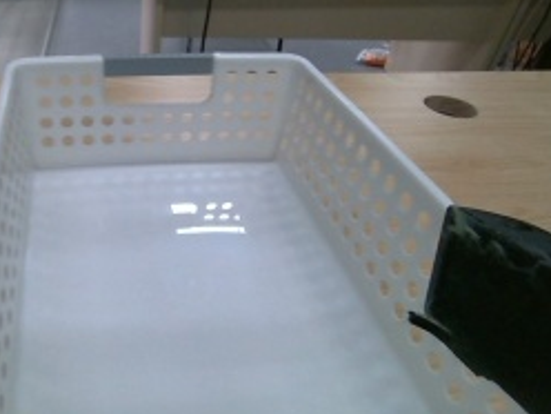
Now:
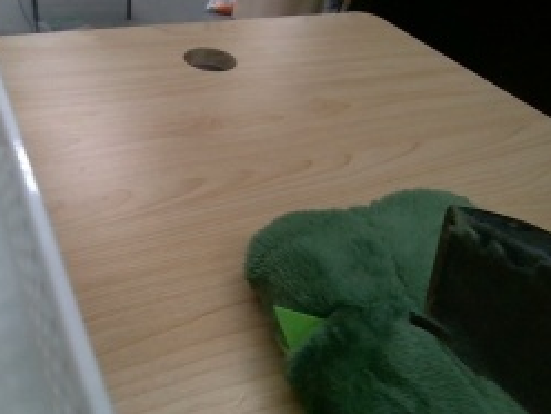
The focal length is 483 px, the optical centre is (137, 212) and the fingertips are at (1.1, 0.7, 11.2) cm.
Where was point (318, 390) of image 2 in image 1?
out of view
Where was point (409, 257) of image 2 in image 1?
out of view
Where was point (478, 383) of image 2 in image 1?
out of view
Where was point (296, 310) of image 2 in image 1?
out of view
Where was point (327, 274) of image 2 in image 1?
out of view
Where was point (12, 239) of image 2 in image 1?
[338, 239]
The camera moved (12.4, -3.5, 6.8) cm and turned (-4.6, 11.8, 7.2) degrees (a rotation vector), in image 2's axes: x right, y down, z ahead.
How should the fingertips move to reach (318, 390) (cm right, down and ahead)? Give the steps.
In image 1: out of view, so can't triangulate
Depth ≈ 18.2 cm
Right of the camera = (x - centre x) * depth / focal length = (318 - 137) * 18.2 / 483 = 6.8 cm
Down from the camera = (y - centre y) * depth / focal length = (390 - 212) * 18.2 / 483 = 6.7 cm
From the fingertips = (right, down, depth) - fingertips = (6.8, 6.7, 18.2) - (1.1, 0.7, 11.2) = (5.7, 6.0, 7.0) cm
Between the fingers? no
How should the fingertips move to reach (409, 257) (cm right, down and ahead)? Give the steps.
In image 1: out of view, so can't triangulate
Depth ≈ 20.0 cm
Right of the camera = (x - centre x) * depth / focal length = (409 - 137) * 20.0 / 483 = 11.3 cm
Down from the camera = (y - centre y) * depth / focal length = (257 - 212) * 20.0 / 483 = 1.9 cm
From the fingertips = (right, down, depth) - fingertips = (11.3, 1.9, 20.0) - (1.1, 0.7, 11.2) = (10.2, 1.2, 8.8) cm
Between the fingers? no
